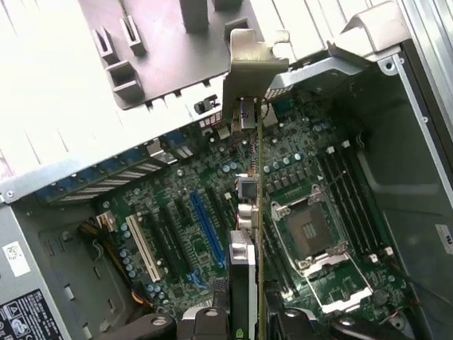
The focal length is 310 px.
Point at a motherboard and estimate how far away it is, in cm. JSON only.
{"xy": [169, 220], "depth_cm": 38.9}
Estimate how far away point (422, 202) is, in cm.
30.3
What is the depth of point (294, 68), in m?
0.261
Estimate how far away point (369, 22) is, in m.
0.243
